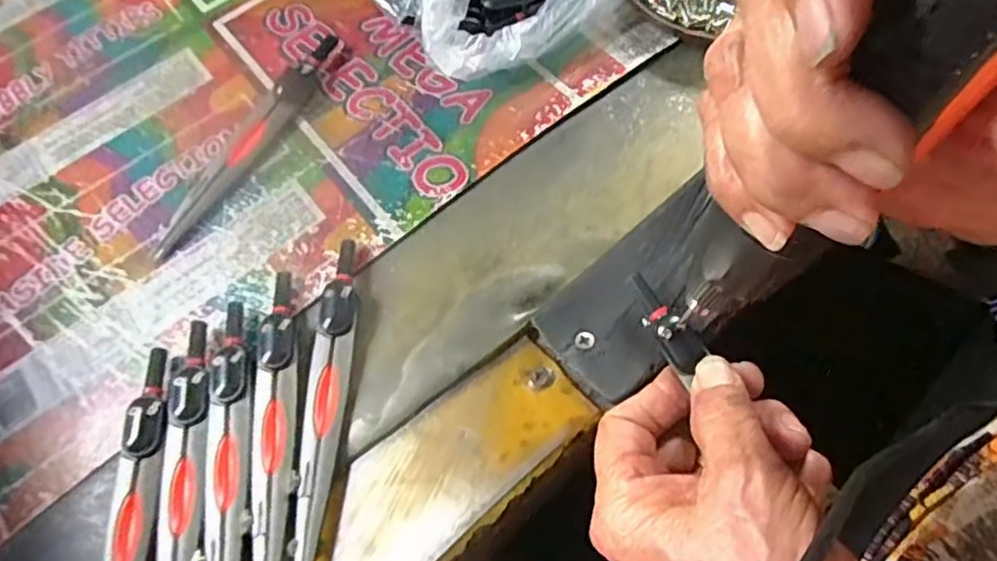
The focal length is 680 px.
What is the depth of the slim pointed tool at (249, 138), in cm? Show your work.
Edge pixels: (340, 38), (156, 264)
Real size across the line of sight ≈ 13.6 cm
Apparent size = sqrt((340 - 156)^2 + (264 - 38)^2) = 291 px
Distance from the camera = focal length * real size / apparent size = 680 * 13.6 / 291 = 31.8 cm
